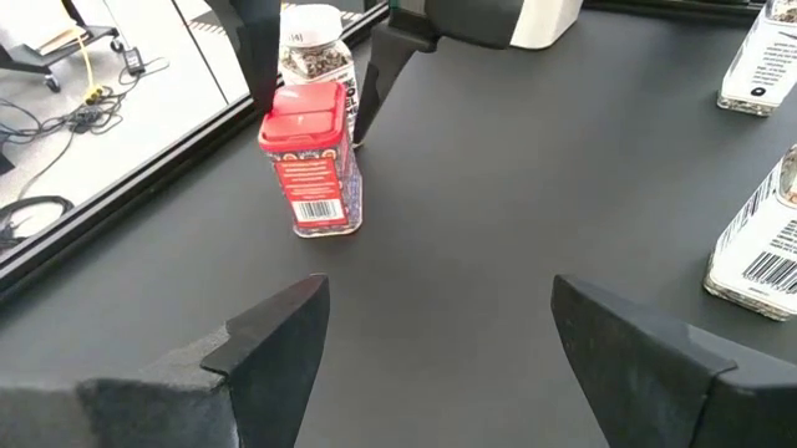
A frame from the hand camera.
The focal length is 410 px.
1. Swiping the round white lid toward the gripper: left or right, from the camera's view?
right
2. Relative to the red-lidded jar at (305, 144), is a rightward gripper move in the camera view a move toward or away from it?
away from
